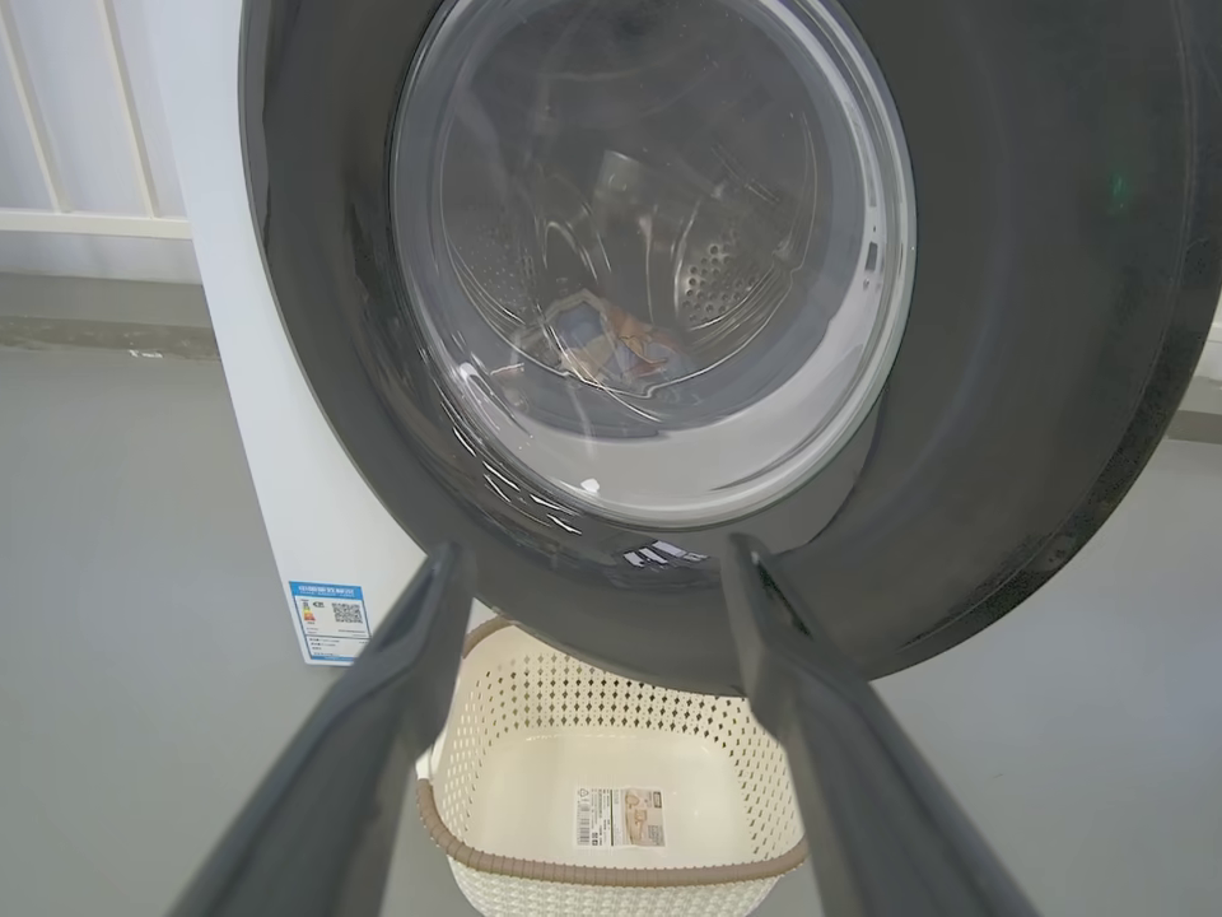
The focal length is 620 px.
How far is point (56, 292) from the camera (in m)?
1.129
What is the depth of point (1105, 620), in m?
0.771
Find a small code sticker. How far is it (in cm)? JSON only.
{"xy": [620, 813], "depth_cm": 51.5}
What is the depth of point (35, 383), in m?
1.024
